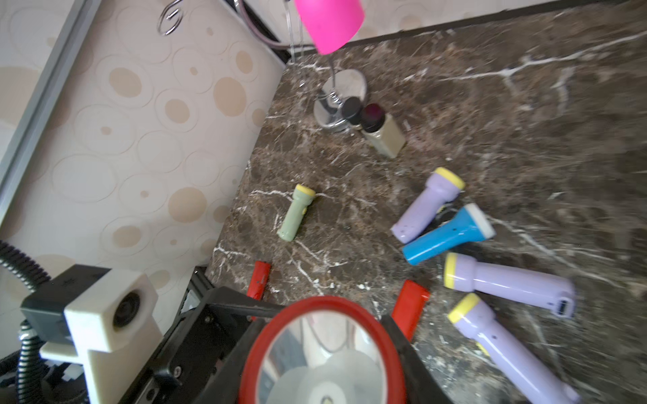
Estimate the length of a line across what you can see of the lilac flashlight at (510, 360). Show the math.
True span ~ 3.6 cm
Endpoints: (501, 370), (524, 346)
Apparent span = sqrt((524 - 501)**2 + (370 - 346)**2) = 33 px
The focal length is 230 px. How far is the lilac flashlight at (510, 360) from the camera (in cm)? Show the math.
Distance from the camera = focal length * true span / apparent span = 230 * 3.6 / 33 = 25.1 cm
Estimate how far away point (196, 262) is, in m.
0.739
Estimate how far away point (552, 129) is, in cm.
30.7
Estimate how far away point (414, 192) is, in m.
0.393
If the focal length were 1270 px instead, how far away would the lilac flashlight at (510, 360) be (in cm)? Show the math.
Distance from the camera = focal length * true span / apparent span = 1270 * 3.6 / 33 = 138.5 cm
